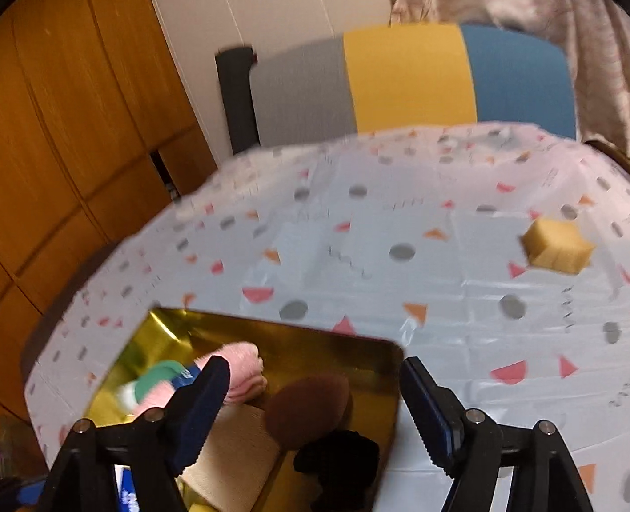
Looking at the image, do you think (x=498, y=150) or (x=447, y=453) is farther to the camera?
(x=498, y=150)

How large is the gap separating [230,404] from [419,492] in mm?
158

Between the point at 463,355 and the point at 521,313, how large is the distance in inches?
3.25

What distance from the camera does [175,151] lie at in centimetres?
113.0

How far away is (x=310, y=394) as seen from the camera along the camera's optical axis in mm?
162

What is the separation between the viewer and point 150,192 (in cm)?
102.6

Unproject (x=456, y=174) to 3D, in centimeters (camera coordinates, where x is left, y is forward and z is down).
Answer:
(-25.9, 44.3, -15.6)

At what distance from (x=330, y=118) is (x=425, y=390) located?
88.2cm

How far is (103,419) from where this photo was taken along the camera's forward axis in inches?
7.21

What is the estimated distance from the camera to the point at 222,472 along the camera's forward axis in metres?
0.145

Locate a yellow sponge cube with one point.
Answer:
(556, 247)

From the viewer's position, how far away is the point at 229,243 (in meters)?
0.427

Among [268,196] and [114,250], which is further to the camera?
[114,250]

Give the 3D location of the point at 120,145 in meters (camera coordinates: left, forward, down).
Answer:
(0.788, 0.848, -0.482)

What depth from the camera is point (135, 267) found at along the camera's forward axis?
48.6 cm

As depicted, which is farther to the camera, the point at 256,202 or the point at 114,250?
the point at 114,250

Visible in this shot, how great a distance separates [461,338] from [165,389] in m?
0.247

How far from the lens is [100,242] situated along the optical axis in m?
0.803
